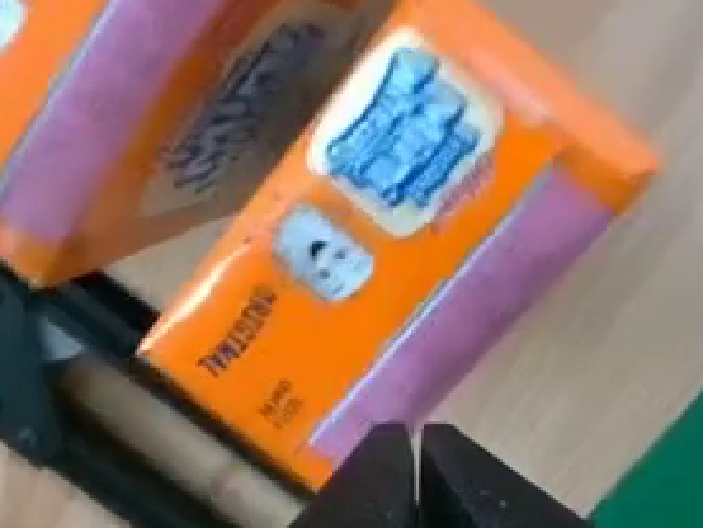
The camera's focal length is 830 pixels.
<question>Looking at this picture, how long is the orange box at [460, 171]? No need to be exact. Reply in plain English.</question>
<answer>A ruler laid along the orange box at [460, 171] would read about 0.07 metres.</answer>
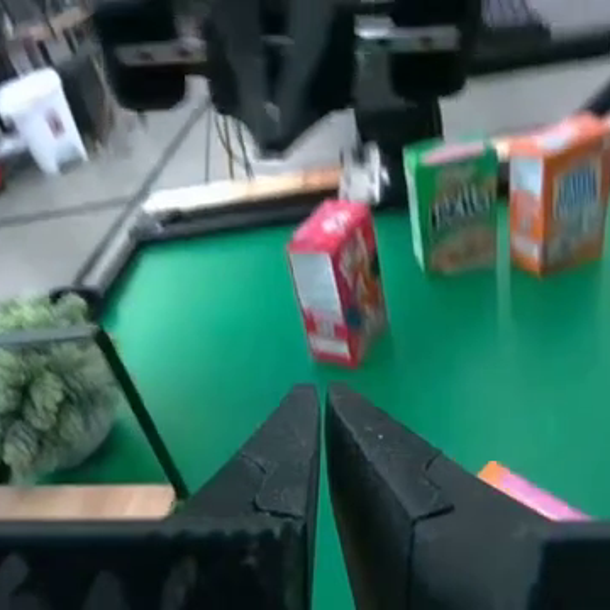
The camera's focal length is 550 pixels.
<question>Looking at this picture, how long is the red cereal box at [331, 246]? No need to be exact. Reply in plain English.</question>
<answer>A ruler laid along the red cereal box at [331, 246] would read about 0.14 metres.</answer>
